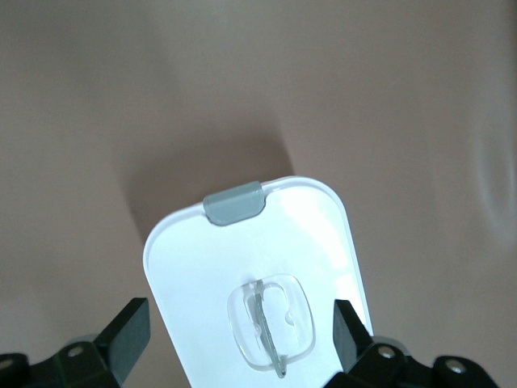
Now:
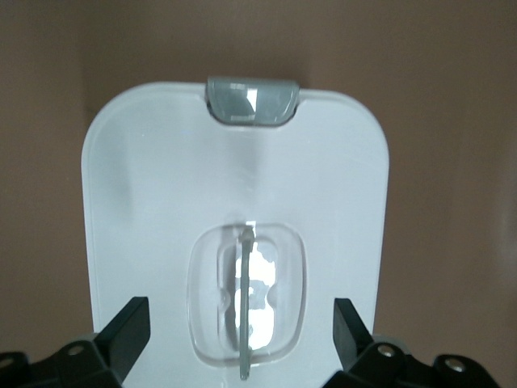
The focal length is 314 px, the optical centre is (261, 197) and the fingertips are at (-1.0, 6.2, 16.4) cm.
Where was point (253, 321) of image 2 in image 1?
[281, 337]
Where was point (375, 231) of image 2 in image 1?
[348, 257]
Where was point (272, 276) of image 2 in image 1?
[284, 306]
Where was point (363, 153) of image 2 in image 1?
[323, 211]
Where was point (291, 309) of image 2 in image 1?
[305, 323]
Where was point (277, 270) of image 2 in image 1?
[286, 301]
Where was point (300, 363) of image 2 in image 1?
[322, 355]
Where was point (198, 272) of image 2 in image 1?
[235, 317]
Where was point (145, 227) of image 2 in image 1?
[194, 300]
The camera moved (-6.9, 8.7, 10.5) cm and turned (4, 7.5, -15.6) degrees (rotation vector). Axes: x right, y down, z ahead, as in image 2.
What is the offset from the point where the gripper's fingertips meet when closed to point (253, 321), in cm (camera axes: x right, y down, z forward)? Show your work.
Match in image 1: (281, 337)
Lens distortion: small
Without the rotation = (281, 337) rotated by (-4, -7.5, 15.6) degrees = (197, 360)
Shift in x = 197 - 253 = -56 px
Pixels from centre = 197 - 261 = -64 px
Depth = (focal length * move right - pixels from centre * move ahead) / shift = (314 * (-6.9) - (-64) * 10.5) / (-56) = (-2166.6 - (-672)) / (-56) = -1494.6 / (-56) = 26.7 cm
Right of the camera = (x - centre x) * depth / focal length = (253 - 261) * 26.7 / 314 = -0.7 cm
Down from the camera = (y - centre y) * depth / focal length = (321 - 197) * 26.7 / 314 = 10.5 cm
Offset = (right, down, depth) - fingertips = (-0.7, 10.5, 26.7) - (-1.0, 6.2, 16.4) = (0.3, 4.3, 10.3) cm
Between the fingers? no
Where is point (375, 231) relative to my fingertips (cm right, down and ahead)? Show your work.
Match in image 1: (348, 257)
Lens distortion: small
Without the rotation = (348, 257) rotated by (-4, -7.5, 15.6) degrees = (285, 294)
Shift in x = 285 - 375 = -90 px
Pixels from centre = 285 - 261 = 24 px
Depth = (focal length * move right - pixels from centre * move ahead) / shift = (314 * (-6.9) - 24 * 10.5) / (-90) = (-2166.6 - 252) / (-90) = -2418.6 / (-90) = 26.9 cm
Right of the camera = (x - centre x) * depth / focal length = (375 - 261) * 26.9 / 314 = 9.8 cm
Down from the camera = (y - centre y) * depth / focal length = (231 - 197) * 26.9 / 314 = 2.9 cm
Offset = (right, down, depth) - fingertips = (9.8, 2.9, 26.9) - (-1.0, 6.2, 16.4) = (10.8, -3.3, 10.5) cm
Between the fingers? no
